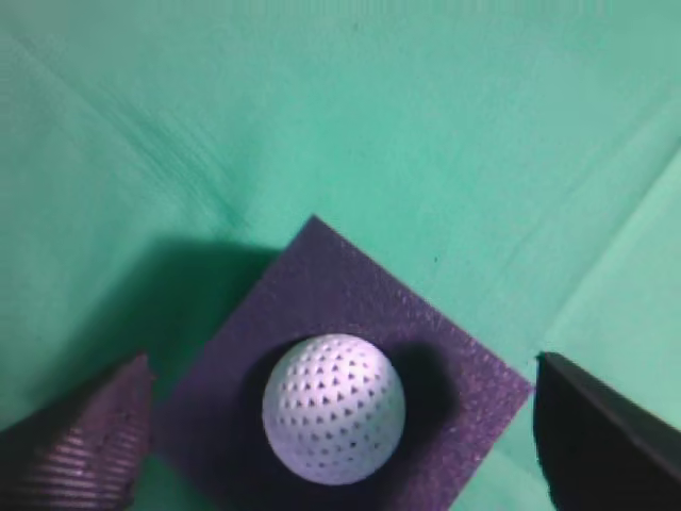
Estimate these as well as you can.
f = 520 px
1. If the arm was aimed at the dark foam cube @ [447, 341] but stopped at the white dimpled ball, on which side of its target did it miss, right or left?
left
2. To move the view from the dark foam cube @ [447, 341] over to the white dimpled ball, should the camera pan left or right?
left
